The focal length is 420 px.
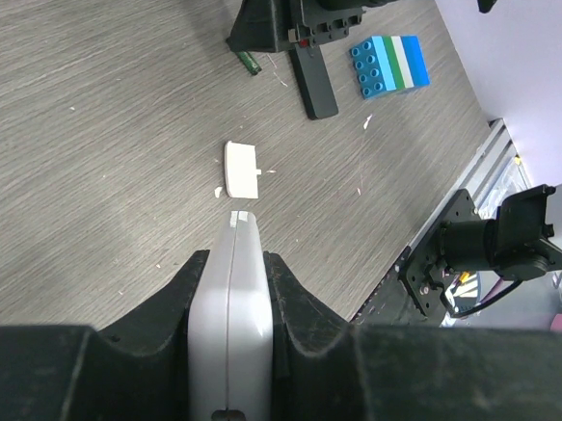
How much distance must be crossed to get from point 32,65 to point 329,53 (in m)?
0.31

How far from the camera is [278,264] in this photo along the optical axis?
0.13 m

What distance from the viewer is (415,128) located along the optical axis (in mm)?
569

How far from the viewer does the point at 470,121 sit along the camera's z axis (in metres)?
0.67

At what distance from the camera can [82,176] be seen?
28.3cm

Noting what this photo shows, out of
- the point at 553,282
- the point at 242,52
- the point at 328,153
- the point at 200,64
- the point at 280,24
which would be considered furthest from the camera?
the point at 553,282

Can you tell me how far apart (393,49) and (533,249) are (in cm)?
26.6

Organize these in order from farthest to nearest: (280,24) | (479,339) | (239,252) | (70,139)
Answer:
(280,24), (70,139), (239,252), (479,339)

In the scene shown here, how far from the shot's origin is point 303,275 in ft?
1.33

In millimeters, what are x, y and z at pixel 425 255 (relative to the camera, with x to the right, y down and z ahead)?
(174, 55, 524)

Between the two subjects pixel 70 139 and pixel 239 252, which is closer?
pixel 239 252

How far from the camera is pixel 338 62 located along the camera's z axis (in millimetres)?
484

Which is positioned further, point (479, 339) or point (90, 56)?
point (90, 56)

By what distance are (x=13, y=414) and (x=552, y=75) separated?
0.78 meters

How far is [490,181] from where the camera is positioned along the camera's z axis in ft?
2.23

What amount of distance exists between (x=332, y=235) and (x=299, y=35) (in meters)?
0.21

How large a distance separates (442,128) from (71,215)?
518mm

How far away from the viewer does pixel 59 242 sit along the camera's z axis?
26.8 centimetres

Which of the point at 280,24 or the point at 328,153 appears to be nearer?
the point at 280,24

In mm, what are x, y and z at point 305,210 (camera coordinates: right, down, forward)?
(23, 0, 418)

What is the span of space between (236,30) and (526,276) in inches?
15.42

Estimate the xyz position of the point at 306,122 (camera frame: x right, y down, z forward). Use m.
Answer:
(0.025, -0.091, 0.437)

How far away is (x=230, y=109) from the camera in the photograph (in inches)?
14.82
